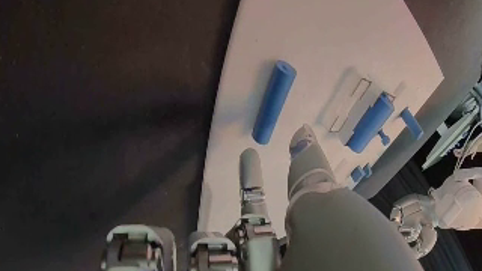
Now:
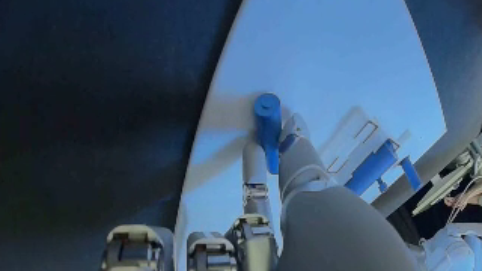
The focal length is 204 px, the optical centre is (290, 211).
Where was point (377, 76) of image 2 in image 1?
[365, 37]
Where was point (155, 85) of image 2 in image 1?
[173, 81]
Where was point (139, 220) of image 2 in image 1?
[166, 207]
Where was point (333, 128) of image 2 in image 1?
[331, 91]
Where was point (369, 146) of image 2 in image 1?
[366, 101]
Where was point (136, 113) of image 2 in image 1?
[158, 109]
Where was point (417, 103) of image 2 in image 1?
[409, 55]
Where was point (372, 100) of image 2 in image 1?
[364, 59]
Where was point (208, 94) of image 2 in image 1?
[219, 80]
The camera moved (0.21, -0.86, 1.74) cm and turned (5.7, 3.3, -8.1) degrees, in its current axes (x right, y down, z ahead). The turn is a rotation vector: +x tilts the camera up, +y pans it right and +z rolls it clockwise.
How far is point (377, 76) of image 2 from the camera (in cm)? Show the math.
In image 1: (365, 37)
Lens distortion: too large to triangulate
Depth: about 13.0 cm
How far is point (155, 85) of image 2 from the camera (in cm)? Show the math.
In image 1: (173, 81)
Lens distortion: too large to triangulate
Depth: about 7.4 cm
